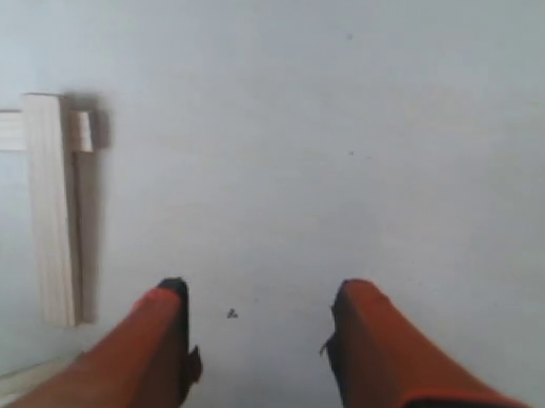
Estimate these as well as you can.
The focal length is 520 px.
Q: In this image, is the surface at column 309, row 333 over 350 mm away from the camera? Write 1 for yes and 0 for no.
A: 0
Q: How far does the surface at column 328, row 188 sit from the surface at column 178, row 211?
A: Somewhere around 67 mm.
Q: Does the surface at column 178, row 211 or the surface at column 410, row 53 sit farther from the camera?
A: the surface at column 178, row 211
